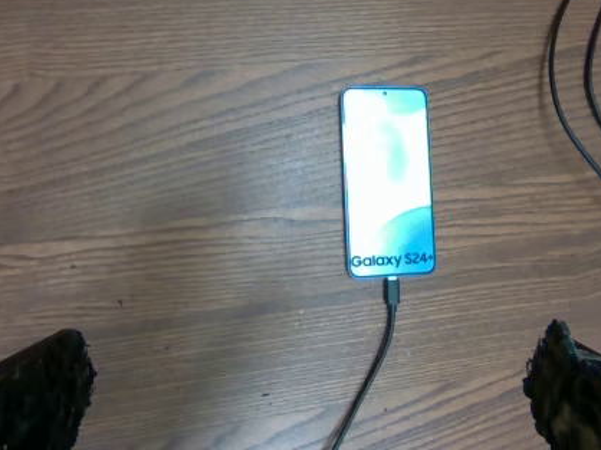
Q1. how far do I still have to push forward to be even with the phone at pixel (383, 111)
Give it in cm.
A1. about 31.8 cm

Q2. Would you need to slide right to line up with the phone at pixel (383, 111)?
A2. yes

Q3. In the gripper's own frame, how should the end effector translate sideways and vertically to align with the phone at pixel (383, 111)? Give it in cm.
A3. right by 5.4 cm / down by 4.2 cm

